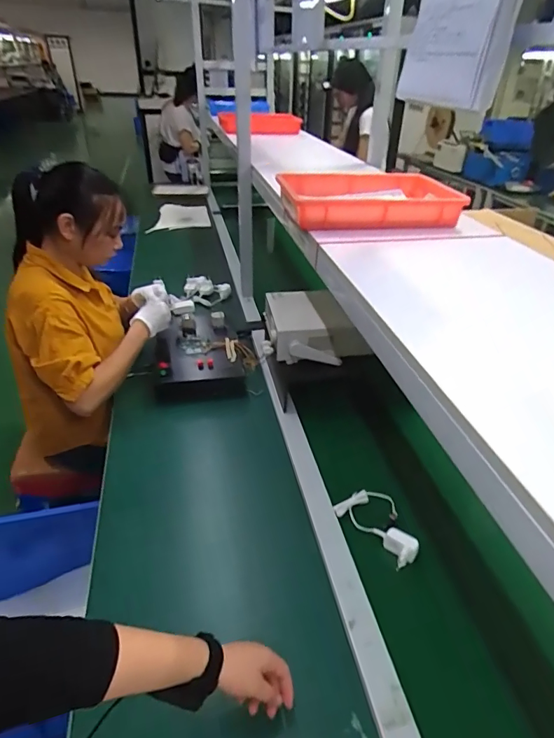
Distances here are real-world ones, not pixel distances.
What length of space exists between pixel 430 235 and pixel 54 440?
1033 mm

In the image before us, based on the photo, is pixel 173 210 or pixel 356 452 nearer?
pixel 356 452

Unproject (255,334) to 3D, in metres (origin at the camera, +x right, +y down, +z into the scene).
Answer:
(-0.068, -0.112, 1.457)

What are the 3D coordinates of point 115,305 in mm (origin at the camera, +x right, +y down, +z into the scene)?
(-446, -178, 1274)

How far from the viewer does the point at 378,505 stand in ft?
3.003

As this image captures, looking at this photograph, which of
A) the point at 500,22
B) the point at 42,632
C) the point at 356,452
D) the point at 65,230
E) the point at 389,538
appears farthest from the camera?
the point at 356,452

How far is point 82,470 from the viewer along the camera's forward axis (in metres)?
1.312

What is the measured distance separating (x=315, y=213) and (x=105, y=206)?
18.77 inches

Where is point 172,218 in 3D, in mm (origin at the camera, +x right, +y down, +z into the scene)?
(-540, -786, 2377)

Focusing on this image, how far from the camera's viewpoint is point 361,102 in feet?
8.079

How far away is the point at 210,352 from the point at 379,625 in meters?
0.758

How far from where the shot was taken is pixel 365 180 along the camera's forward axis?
3.620ft

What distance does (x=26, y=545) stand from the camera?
1.071 metres

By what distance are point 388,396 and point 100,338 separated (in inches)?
28.76

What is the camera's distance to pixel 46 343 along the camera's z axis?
1003 mm

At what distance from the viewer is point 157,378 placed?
3.787 ft

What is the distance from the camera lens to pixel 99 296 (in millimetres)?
1174

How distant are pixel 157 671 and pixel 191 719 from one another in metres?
0.247

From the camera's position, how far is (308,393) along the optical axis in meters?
1.147

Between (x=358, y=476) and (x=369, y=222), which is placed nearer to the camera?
(x=369, y=222)

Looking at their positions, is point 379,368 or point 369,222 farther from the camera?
point 379,368

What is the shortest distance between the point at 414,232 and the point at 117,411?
798mm

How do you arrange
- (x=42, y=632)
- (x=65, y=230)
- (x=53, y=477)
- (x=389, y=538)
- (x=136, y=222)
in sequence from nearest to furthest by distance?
(x=42, y=632) → (x=389, y=538) → (x=65, y=230) → (x=53, y=477) → (x=136, y=222)
